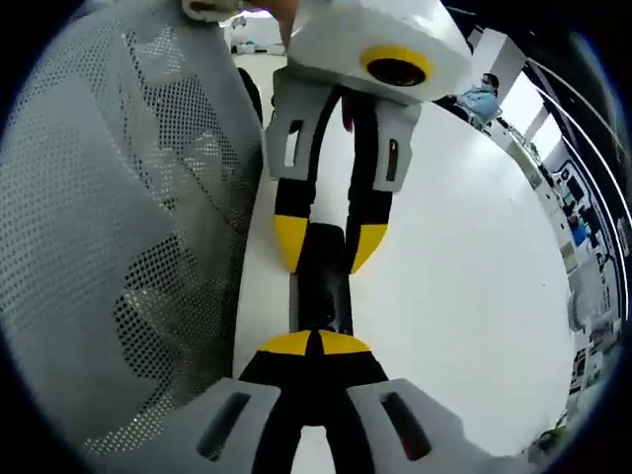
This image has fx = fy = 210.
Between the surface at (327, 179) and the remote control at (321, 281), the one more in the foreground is the remote control at (321, 281).
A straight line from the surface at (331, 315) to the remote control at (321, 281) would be 2.5 centimeters long.
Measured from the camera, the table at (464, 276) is 19.0 centimeters away.
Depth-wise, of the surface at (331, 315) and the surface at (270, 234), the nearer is the surface at (331, 315).
